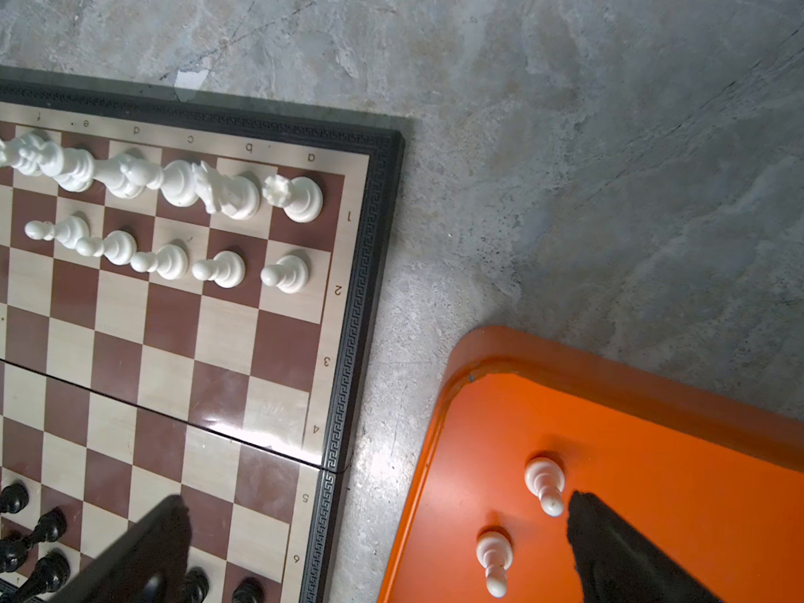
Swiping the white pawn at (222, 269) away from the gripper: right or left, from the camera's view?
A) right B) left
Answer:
B) left
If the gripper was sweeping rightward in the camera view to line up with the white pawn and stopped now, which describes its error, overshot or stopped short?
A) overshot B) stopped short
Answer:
A) overshot
